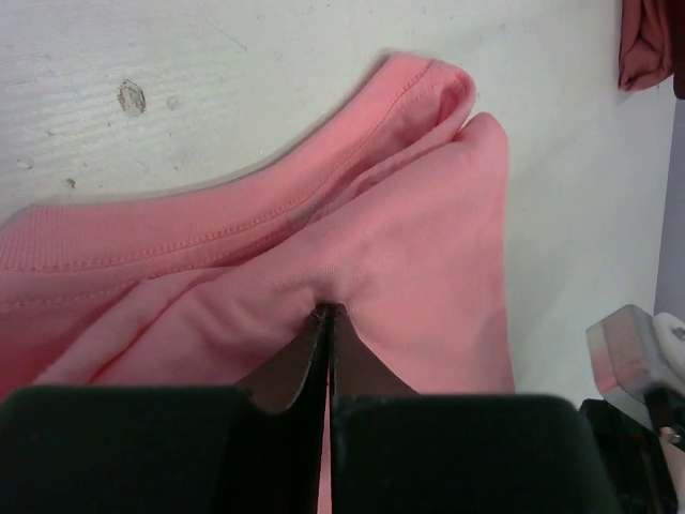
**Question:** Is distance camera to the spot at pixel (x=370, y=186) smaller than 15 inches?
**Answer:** Yes.

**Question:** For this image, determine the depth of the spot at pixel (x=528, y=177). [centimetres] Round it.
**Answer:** 27 centimetres.

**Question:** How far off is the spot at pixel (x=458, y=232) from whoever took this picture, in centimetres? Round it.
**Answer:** 19 centimetres.

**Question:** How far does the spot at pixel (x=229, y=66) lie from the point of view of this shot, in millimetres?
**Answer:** 120 millimetres.

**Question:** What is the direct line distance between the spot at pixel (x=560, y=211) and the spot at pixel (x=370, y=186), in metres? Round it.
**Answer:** 0.22 metres.

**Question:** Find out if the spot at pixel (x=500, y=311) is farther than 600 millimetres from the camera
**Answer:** No.

